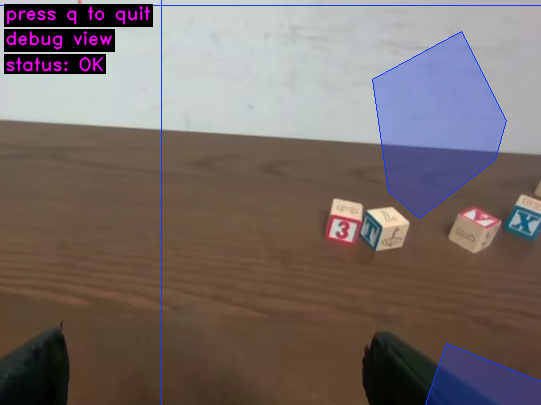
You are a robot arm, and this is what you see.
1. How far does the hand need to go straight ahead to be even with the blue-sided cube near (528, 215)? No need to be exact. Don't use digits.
thirty centimetres
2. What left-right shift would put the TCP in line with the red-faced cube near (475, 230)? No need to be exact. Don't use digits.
right: twenty-five centimetres
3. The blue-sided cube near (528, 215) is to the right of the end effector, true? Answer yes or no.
yes
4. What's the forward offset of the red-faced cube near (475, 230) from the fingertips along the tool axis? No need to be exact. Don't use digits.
twenty-seven centimetres
